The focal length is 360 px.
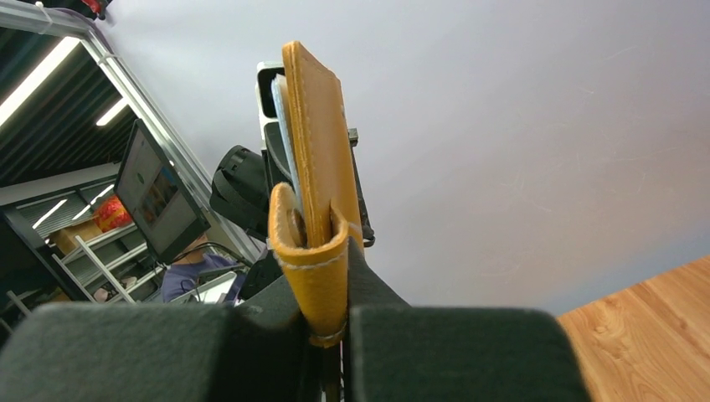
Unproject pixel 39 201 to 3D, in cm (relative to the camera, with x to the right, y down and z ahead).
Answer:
(-339.5, 2.7, 387.9)

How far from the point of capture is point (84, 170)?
14.124ft

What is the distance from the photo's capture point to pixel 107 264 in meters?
3.824

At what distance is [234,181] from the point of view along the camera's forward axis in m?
0.341

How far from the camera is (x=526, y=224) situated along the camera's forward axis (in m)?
0.643

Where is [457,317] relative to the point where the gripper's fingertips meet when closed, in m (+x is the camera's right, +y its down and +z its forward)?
(0.016, -0.008, -0.115)

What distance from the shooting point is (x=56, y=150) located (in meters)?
3.645

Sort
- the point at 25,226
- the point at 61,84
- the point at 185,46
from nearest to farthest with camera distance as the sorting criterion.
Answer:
the point at 185,46 → the point at 61,84 → the point at 25,226

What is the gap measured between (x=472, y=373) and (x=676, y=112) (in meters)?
0.737

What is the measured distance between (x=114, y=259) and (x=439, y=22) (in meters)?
4.419

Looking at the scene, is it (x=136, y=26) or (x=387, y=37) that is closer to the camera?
(x=387, y=37)

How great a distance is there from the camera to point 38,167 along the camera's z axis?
3.718 meters

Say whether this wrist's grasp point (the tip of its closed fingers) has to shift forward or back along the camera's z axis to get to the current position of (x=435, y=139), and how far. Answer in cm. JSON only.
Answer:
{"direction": "forward", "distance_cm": 48.4}

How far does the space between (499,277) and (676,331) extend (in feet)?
0.831

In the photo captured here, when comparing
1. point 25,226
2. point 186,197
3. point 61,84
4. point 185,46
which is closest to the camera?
point 186,197

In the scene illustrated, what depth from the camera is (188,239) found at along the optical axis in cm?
63.8

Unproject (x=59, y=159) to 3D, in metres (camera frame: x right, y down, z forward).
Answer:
(-3.157, -0.426, 3.855)

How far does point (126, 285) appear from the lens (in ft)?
12.723

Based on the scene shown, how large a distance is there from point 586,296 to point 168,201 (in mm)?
765

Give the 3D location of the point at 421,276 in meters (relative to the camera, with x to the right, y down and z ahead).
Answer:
(0.138, 0.153, 0.709)

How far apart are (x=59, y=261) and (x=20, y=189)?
0.856 metres

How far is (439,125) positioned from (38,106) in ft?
11.734

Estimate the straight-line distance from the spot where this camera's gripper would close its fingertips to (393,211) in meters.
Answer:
0.541

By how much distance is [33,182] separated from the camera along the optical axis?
3837 millimetres

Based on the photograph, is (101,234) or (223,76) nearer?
(223,76)

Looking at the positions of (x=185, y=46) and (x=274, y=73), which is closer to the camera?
(x=274, y=73)

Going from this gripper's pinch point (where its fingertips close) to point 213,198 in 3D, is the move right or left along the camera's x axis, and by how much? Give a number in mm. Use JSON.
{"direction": "left", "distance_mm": 132}
